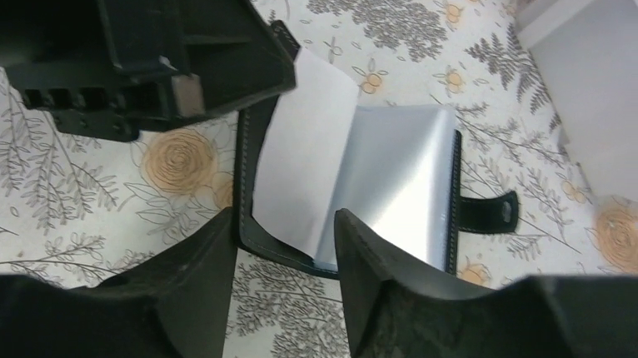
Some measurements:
how far ahead of the gripper tips is the black card holder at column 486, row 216 along its axis
A: 1.1 cm
B: 2.3 cm
B

Sideways move to line up with the black card holder, please.
A: 10.7 cm to the left
B: 10.7 cm to the right
B

